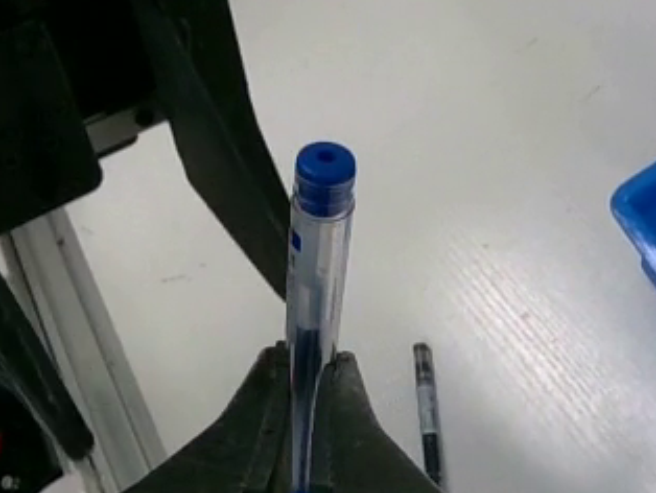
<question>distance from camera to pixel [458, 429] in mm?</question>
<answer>482</answer>
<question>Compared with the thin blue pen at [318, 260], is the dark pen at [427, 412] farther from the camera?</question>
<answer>yes</answer>
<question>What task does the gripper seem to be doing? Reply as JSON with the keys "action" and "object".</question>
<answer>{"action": "holding", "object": "pen"}</answer>
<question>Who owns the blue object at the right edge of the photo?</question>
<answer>The photo doesn't show who owns it, so I can't tell.</answer>
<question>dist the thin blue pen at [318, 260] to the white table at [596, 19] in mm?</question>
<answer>494</answer>
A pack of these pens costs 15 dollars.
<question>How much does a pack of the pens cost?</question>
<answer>15 dollars</answer>
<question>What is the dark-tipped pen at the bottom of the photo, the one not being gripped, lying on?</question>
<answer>It is lying on the white surface.</answer>
